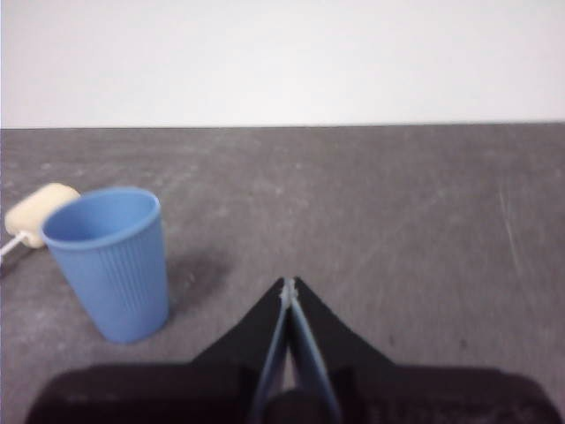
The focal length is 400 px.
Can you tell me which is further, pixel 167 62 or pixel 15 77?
pixel 15 77

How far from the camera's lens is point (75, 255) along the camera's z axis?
9.73 inches

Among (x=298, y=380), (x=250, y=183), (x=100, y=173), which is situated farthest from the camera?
(x=100, y=173)

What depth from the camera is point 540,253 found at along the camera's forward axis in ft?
1.253

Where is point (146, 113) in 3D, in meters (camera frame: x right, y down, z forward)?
(-0.280, -0.191, 0.785)

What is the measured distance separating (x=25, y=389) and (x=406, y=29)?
0.673 m

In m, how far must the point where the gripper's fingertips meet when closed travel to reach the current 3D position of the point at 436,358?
0.205

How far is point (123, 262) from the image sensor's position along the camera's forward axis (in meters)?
0.264

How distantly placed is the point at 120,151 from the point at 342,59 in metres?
0.414

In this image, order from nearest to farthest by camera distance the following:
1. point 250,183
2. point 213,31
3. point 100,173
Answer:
point 250,183 → point 100,173 → point 213,31

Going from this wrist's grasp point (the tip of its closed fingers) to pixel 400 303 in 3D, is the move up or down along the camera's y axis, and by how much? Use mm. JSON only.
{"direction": "down", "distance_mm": 53}

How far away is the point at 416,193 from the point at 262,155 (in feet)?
0.836

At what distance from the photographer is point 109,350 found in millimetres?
314

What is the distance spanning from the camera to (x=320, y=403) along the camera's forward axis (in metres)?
0.079

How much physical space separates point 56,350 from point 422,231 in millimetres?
356

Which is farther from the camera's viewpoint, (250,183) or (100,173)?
(100,173)

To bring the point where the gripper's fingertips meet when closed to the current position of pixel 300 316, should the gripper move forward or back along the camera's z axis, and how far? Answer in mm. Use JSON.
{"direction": "back", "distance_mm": 32}

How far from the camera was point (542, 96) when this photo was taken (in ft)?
2.193

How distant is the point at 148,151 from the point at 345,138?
1.114 ft

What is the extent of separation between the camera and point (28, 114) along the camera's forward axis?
81.9 cm

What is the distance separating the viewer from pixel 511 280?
13.90 inches

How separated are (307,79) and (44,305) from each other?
1.757ft

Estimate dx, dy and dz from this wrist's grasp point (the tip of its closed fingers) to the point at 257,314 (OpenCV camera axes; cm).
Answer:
(-0.8, 0.1, -3.3)

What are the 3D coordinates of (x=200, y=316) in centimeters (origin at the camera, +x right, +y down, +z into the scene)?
(-7.6, 9.1, 34.1)

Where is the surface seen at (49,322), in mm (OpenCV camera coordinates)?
(-207, 97, 345)

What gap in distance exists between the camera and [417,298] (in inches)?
13.50

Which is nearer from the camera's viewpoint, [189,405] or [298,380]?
[189,405]
